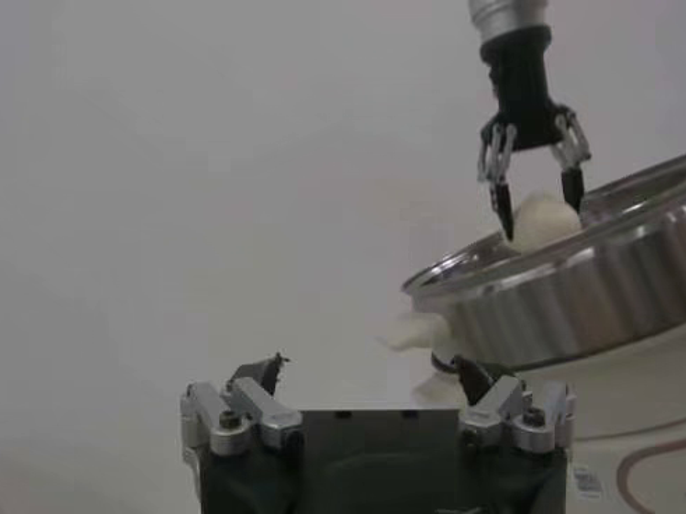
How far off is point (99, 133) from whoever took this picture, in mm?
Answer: 623 mm
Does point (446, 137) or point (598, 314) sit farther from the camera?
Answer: point (446, 137)
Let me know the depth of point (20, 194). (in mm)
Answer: 602 mm
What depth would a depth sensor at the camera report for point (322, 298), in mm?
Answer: 670 mm
